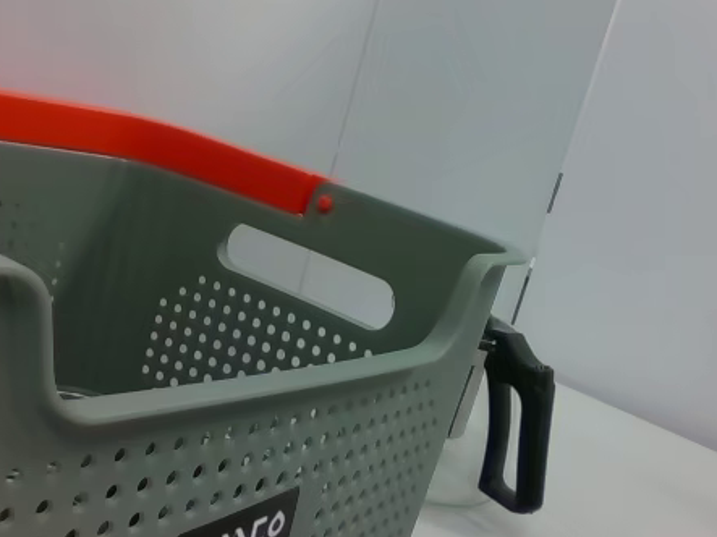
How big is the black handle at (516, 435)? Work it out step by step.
Physical size ≈ 10.9 cm
Endpoints: (513, 511), (521, 335)
Apparent size = √((521 - 513)² + (511 - 335)²) = 176 px
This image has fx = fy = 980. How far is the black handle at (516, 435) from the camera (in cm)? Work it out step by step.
Distance from the camera = focal length × physical size / apparent size = 980 × 10.9 / 176 = 60.7 cm
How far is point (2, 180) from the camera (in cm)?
48.8
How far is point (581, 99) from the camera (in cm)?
100.6
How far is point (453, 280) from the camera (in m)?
0.451
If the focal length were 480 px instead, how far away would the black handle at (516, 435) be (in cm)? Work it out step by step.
Distance from the camera = focal length × physical size / apparent size = 480 × 10.9 / 176 = 29.7 cm
